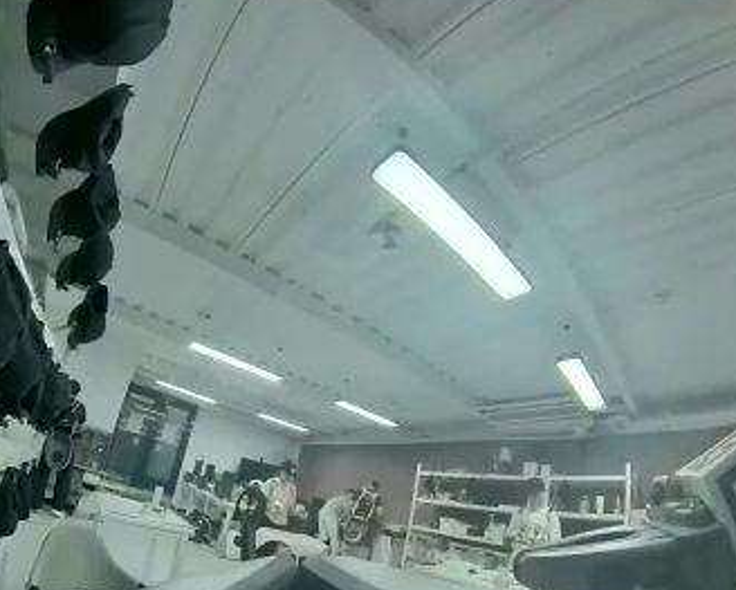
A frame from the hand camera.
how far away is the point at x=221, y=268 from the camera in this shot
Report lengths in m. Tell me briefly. Maybe 2.49 meters.
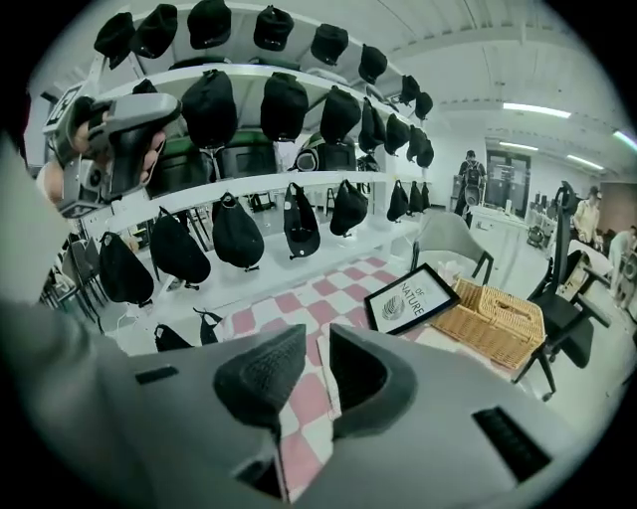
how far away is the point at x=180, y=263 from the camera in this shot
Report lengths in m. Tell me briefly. Maybe 0.32 meters.
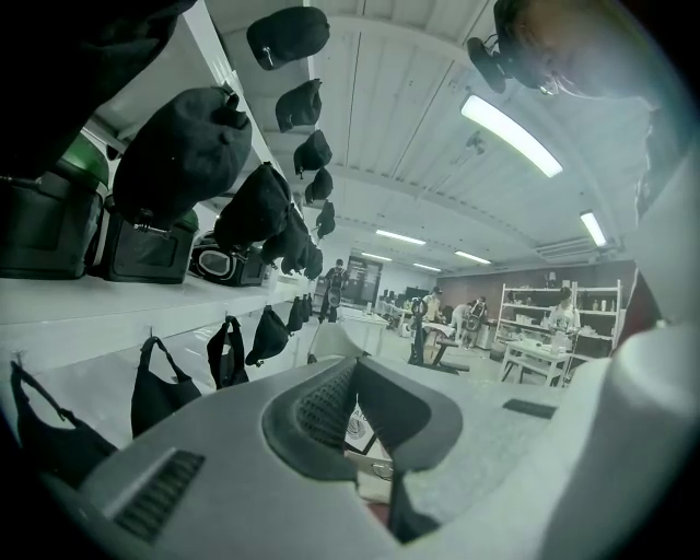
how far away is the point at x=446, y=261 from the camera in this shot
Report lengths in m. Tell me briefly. Maybe 4.02 meters.
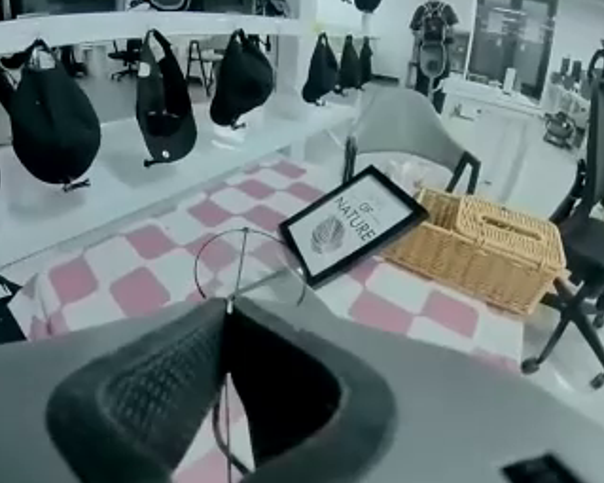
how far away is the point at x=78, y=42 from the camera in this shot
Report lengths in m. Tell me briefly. Maybe 0.29 meters.
